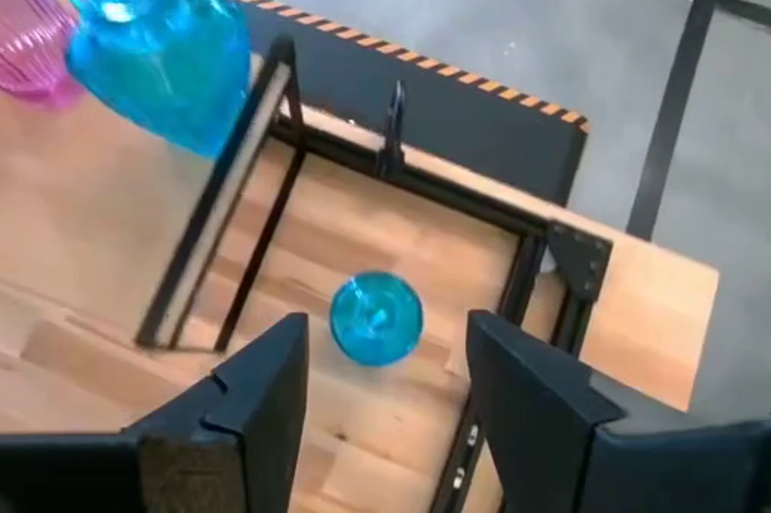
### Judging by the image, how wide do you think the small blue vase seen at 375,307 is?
69 millimetres

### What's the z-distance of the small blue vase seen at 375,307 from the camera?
358 millimetres

